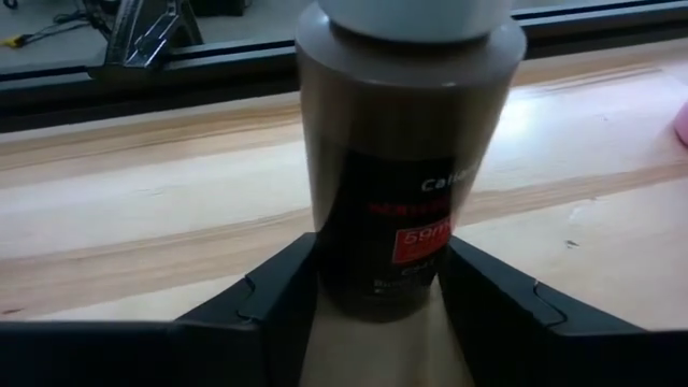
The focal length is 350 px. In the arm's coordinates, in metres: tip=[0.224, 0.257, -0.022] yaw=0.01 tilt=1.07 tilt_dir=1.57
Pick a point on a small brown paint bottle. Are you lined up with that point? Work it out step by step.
Small brown paint bottle: pixel (403, 160)
Going straight down, the gripper lands at: (378, 257)
Error right in the picture ≈ -0.001 m
Error up in the picture ≈ -0.015 m, after correcting for the viewing angle (in raw pixels, the point is above the landing spot)
Picture right, in the arm's axes = (cos(yaw), sin(yaw)) = (cos(0.01), sin(0.01)) = (1.000, 0.010)
Picture up, in the arm's axes = (-sin(yaw), cos(yaw)) = (-0.010, 1.000)
Move = error right × picture right + error up × picture up = -0.001 × (1.000, 0.010) + (-0.015) × (-0.010, 1.000) = (-0.001, -0.015) m
New position = tip + move = (0.224, 0.257) + (-0.001, -0.015) = (0.223, 0.242) m
Length of the move = √((-0.001)² + (-0.015)²) = 0.015 m
Lined up (within 0.02 m)? 0.015 < 0.02, so yes
